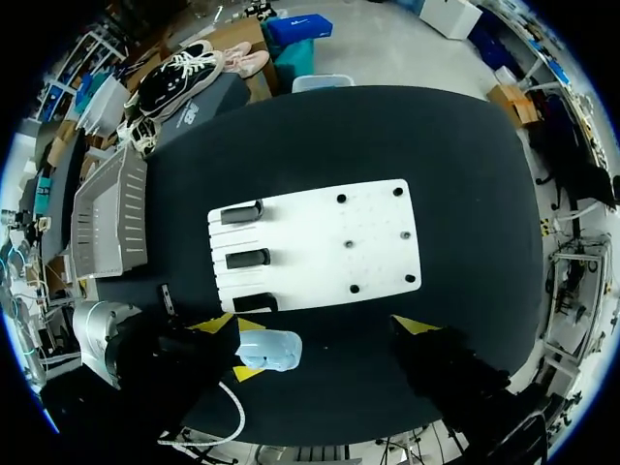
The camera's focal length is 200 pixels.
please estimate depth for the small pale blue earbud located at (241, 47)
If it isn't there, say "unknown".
unknown

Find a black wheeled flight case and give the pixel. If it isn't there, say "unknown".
unknown

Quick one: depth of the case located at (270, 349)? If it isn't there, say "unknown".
12.3 cm

